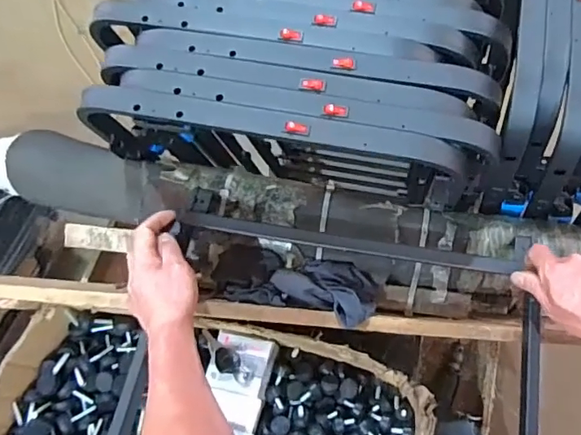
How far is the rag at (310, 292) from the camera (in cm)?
70.3
